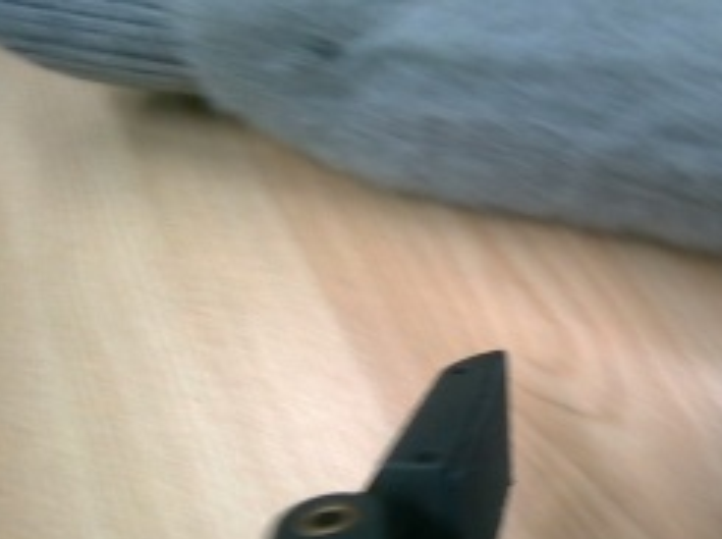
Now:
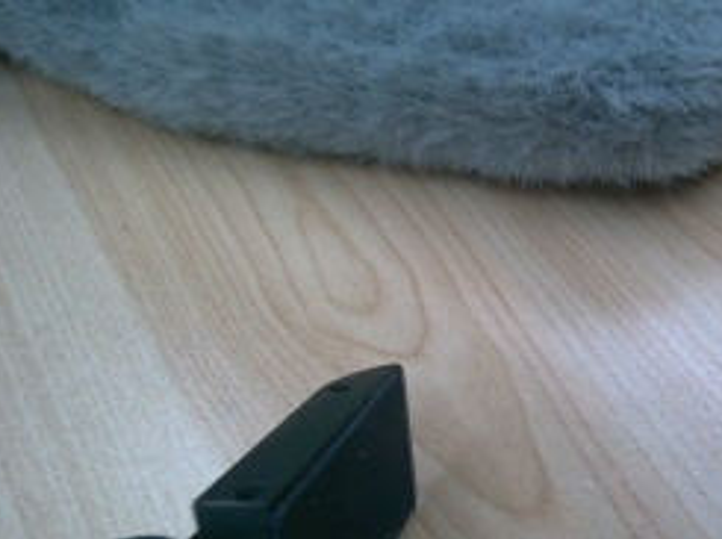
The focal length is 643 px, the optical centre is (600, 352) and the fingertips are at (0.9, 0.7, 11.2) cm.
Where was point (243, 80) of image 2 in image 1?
[452, 155]
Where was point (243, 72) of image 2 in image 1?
[454, 147]
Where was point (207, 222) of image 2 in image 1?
[412, 277]
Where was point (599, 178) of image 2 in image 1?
out of view
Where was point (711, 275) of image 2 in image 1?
out of view
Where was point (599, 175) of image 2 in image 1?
out of view
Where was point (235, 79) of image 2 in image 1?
[445, 153]
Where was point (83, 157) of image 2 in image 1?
[302, 212]
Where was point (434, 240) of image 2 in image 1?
[619, 301]
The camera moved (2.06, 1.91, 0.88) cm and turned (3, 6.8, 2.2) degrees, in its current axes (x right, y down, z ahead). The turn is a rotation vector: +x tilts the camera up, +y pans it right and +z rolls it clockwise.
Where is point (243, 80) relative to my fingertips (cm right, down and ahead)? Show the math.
Match in image 1: (452, 155)
Lens distortion: small
With the camera's turn undone = (452, 155) rotated by (-3, -6.8, -2.2) degrees = (365, 192)
Parallax in x = 365 - 243 = 122 px
Pixels from centre = 365 - 600 = -235 px
Depth = (focal length * move right - pixels from centre * move ahead) / parallax = (643 * 2.06 - (-235) * 0.88) / 122 = (1324.58 - (-206.8)) / 122 = 1531.38 / 122 = 12.6 cm
Right of the camera = (x - centre x) * depth / focal length = (243 - 600) * 12.6 / 643 = -7.0 cm
Down from the camera = (y - centre y) * depth / focal length = (80 - 352) * 12.6 / 643 = -5.3 cm
From the fingertips = (right, down, depth) - fingertips = (-7.0, -5.3, 12.6) - (0.9, 0.7, 11.2) = (-7.9, -6.0, 1.4) cm
Would closing now pinch that exact spot? no
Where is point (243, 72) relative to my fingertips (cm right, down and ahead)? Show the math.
Match in image 1: (454, 147)
Lens distortion: small
With the camera's turn undone = (454, 147) rotated by (-3, -6.8, -2.2) degrees = (367, 184)
Parallax in x = 367 - 243 = 124 px
Pixels from centre = 367 - 600 = -233 px
Depth = (focal length * move right - pixels from centre * move ahead) / parallax = (643 * 2.06 - (-233) * 0.88) / 124 = (1324.58 - (-205.04)) / 124 = 1529.62 / 124 = 12.3 cm
Right of the camera = (x - centre x) * depth / focal length = (243 - 600) * 12.3 / 643 = -6.8 cm
Down from the camera = (y - centre y) * depth / focal length = (72 - 352) * 12.3 / 643 = -5.4 cm
From the fingertips = (right, down, depth) - fingertips = (-6.8, -5.4, 12.3) - (0.9, 0.7, 11.2) = (-7.7, -6.1, 1.1) cm
Would closing now pinch that exact spot? no
